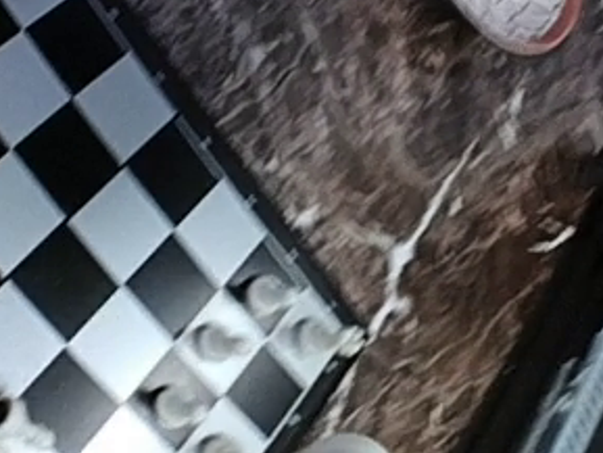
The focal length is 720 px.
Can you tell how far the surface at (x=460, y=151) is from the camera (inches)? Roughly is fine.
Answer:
about 17 inches
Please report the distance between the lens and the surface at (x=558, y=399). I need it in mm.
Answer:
about 470 millimeters
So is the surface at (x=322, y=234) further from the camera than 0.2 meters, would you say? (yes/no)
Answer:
yes
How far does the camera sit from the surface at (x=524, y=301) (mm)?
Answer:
about 456 millimeters
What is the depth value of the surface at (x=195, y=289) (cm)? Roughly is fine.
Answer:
about 28 centimeters
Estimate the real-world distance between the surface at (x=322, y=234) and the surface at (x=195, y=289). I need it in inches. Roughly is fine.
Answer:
about 3 inches
